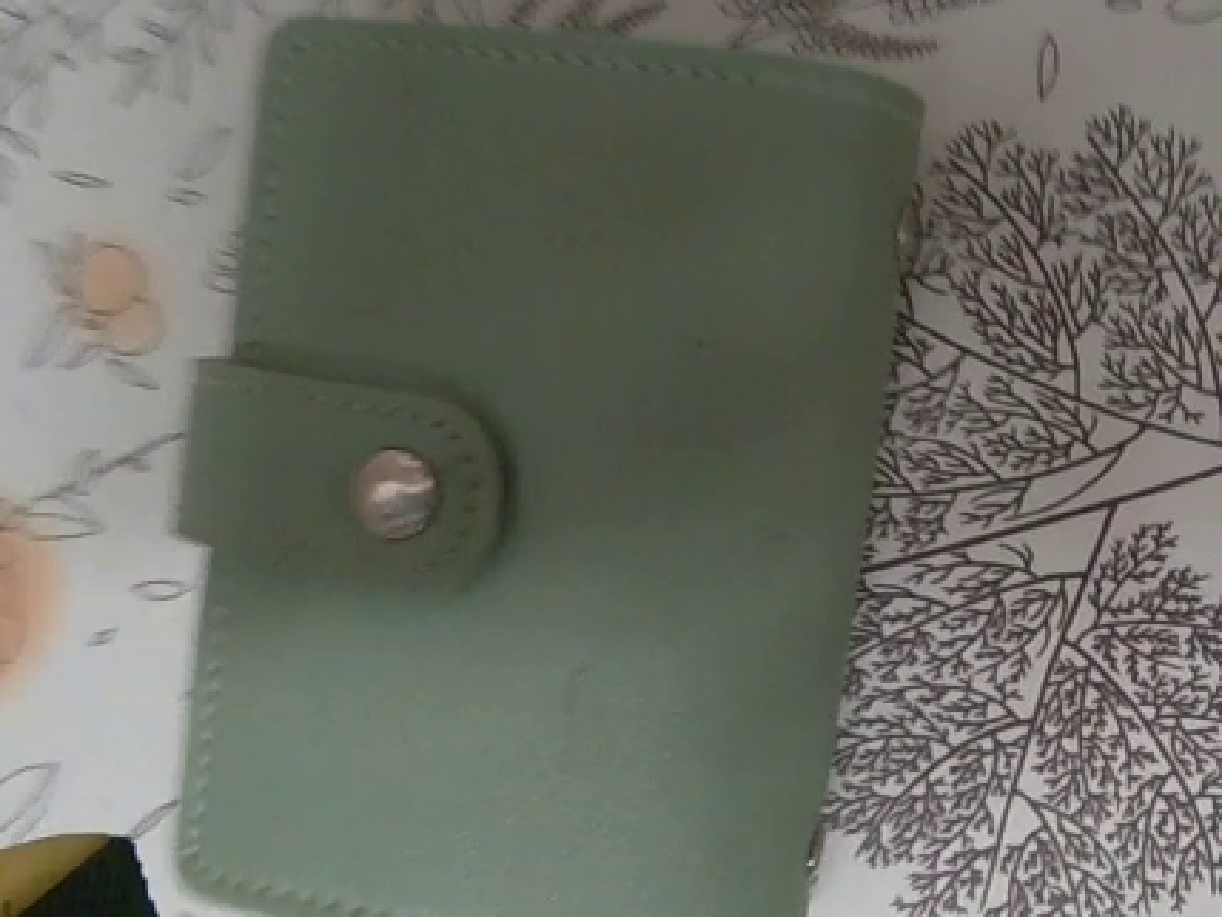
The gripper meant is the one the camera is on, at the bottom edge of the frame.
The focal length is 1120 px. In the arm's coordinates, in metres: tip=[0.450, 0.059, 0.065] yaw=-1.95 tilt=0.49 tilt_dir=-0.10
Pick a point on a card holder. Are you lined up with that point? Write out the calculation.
Card holder: pixel (531, 448)
Where the gripper would land: (731, 782)
Offset right in the picture: about -0.020 m
Offset up in the picture: about 0.037 m
Picture right, in the arm's axes = (cos(yaw), sin(yaw)) = (cos(-1.95), sin(-1.95)) = (-0.370, -0.929)
Picture up, in the arm's axes = (-sin(yaw), cos(yaw)) = (0.929, -0.370)
Move = offset right * picture right + offset up * picture up = -0.020 * (-0.370, -0.929) + 0.037 * (0.929, -0.370) = (0.042, 0.005) m
Target = tip + move = (0.450, 0.059) + (0.042, 0.005) = (0.492, 0.064) m
Distance to move = sqrt(0.042^2 + 0.005^2) = 0.042 m
Lined up (within 0.02 m)? 0.042 >= 0.02, so no
